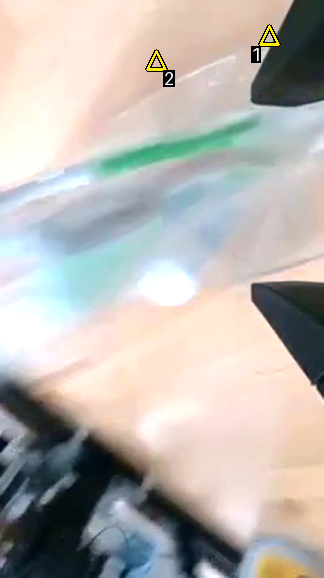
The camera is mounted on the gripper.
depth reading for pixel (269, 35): 0.198 meters
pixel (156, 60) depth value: 0.231 meters
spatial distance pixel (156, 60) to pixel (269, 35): 0.058 meters
